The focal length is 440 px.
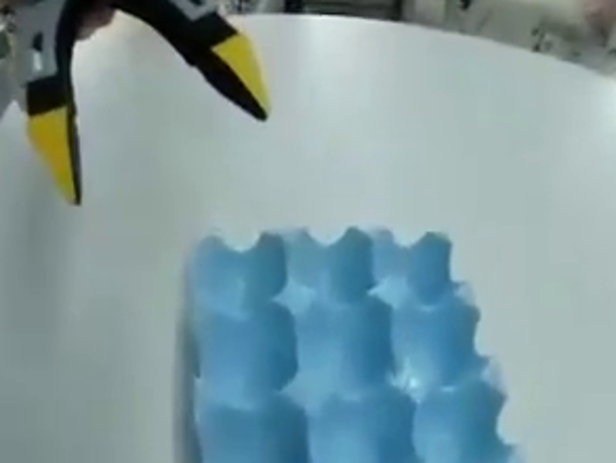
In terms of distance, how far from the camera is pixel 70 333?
224 mm

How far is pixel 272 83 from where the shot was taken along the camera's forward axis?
0.407 metres

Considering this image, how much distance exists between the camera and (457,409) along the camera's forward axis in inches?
7.44

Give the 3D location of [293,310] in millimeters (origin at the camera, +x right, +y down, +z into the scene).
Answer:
(-7, 36, 202)

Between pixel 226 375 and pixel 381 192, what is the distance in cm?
18.2

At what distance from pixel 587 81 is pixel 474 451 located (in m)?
0.634

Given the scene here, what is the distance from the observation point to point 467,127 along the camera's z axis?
0.395m

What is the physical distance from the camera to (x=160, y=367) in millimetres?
216

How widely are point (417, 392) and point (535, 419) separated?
0.095m

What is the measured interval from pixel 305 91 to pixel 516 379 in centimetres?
30.2

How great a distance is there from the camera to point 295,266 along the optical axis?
23.0 centimetres

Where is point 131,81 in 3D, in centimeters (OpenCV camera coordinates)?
(-17.4, -16.0, 40.6)

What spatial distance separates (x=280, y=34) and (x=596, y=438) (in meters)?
0.498

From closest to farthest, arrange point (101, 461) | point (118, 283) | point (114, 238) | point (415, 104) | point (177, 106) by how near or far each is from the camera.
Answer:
1. point (101, 461)
2. point (118, 283)
3. point (114, 238)
4. point (177, 106)
5. point (415, 104)

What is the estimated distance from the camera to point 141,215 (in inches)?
11.21

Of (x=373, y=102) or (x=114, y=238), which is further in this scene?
(x=373, y=102)

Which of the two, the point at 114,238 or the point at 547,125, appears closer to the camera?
the point at 114,238

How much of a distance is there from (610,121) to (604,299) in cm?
34.8

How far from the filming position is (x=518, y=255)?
0.958 feet

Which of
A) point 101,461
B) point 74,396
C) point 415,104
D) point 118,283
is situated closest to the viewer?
point 101,461

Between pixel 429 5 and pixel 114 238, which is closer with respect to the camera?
pixel 114 238

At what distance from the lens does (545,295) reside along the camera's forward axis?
0.271 m

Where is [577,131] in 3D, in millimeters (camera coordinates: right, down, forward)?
(303, -135, 439)
